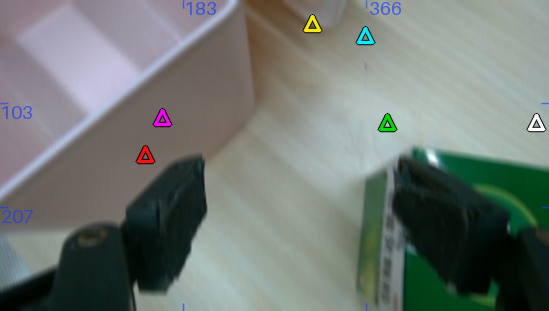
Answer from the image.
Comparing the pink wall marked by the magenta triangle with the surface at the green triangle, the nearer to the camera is the pink wall marked by the magenta triangle.
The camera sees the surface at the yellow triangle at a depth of 0.25m.
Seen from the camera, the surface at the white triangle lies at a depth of 0.23m.
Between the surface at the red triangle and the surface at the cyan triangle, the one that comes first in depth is the surface at the red triangle.
